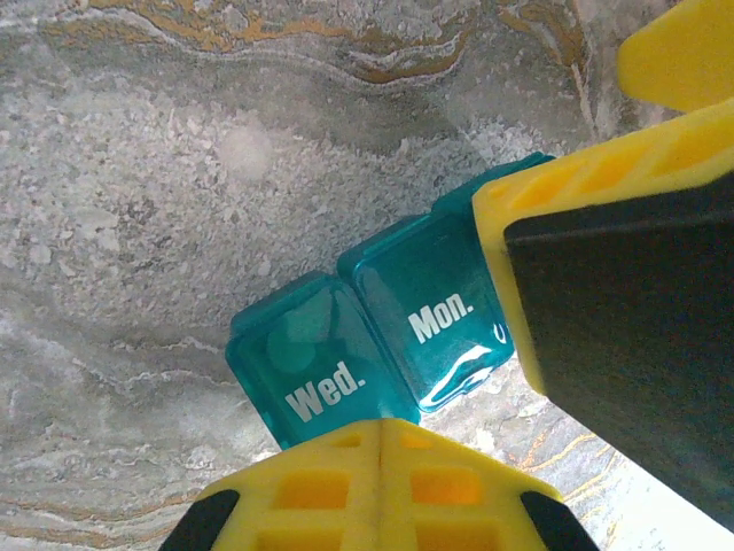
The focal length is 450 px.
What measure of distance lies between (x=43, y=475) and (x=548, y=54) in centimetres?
16.5

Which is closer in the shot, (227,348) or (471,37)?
(227,348)

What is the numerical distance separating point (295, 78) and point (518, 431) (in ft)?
0.39

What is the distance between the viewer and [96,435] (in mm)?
100

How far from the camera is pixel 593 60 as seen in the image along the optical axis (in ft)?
0.43

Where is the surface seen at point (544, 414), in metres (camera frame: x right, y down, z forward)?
(0.055, 0.044, 0.143)

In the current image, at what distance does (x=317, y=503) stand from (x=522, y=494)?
3.1 cm

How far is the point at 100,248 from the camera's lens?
0.315ft

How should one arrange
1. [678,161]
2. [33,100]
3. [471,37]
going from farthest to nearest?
[471,37], [33,100], [678,161]

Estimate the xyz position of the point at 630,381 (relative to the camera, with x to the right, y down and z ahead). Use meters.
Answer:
(0.034, 0.014, 0.060)

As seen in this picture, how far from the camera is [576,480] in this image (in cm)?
15.1

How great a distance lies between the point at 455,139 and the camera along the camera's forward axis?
121 millimetres

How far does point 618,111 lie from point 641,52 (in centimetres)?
2.0

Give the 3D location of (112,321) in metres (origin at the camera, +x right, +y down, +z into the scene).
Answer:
(-0.057, 0.010, 0.099)

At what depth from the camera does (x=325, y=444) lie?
0.08 meters

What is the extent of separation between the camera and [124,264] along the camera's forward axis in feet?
0.32

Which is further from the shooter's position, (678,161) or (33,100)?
(33,100)

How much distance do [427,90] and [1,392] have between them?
0.391 feet

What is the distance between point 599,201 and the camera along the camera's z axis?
54 millimetres

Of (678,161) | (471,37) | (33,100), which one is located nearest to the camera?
(678,161)

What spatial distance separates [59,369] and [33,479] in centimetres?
2.5

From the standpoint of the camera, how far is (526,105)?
0.415 ft

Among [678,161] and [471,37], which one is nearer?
[678,161]
